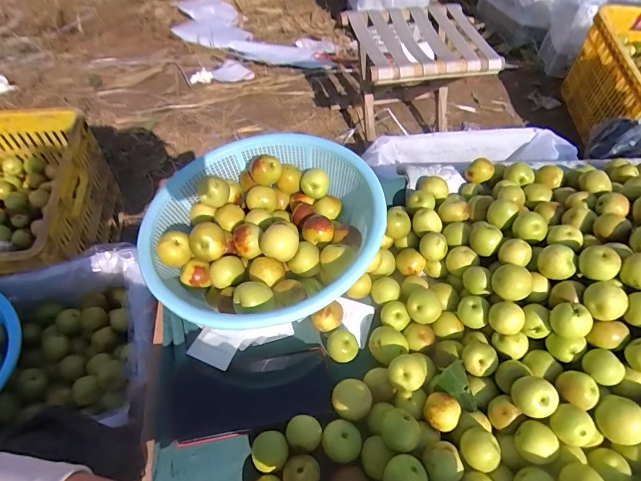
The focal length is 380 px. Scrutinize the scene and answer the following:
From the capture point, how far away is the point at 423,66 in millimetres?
876

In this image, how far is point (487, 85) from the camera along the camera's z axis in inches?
55.22

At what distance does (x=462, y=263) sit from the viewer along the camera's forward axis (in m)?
0.467

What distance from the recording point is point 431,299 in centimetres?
44.6

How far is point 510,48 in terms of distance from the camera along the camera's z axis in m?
1.772

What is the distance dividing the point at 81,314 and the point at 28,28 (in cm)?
170.5

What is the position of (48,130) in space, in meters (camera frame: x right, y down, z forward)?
(-0.548, -0.222, 0.774)

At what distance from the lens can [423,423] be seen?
0.389 metres

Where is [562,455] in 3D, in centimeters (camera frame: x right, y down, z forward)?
(21.8, 19.4, 34.8)

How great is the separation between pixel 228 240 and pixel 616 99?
1.186 m

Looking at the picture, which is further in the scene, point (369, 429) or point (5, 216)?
point (5, 216)

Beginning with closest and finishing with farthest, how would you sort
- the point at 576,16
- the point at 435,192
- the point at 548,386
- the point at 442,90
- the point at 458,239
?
the point at 548,386 → the point at 458,239 → the point at 435,192 → the point at 442,90 → the point at 576,16

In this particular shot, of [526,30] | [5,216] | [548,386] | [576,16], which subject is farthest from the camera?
[526,30]

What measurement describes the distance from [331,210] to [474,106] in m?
1.068

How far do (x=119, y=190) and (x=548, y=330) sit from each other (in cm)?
96.3

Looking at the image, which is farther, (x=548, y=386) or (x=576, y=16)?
(x=576, y=16)

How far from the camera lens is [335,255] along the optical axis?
40.6 cm

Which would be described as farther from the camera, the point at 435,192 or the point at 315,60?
the point at 315,60

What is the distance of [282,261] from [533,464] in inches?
12.01

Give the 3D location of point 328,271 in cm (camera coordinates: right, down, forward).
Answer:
(0.9, 3.5, 43.8)

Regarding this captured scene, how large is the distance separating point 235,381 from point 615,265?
1.464ft

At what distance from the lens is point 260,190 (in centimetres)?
48.6

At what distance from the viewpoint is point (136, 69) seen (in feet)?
4.278
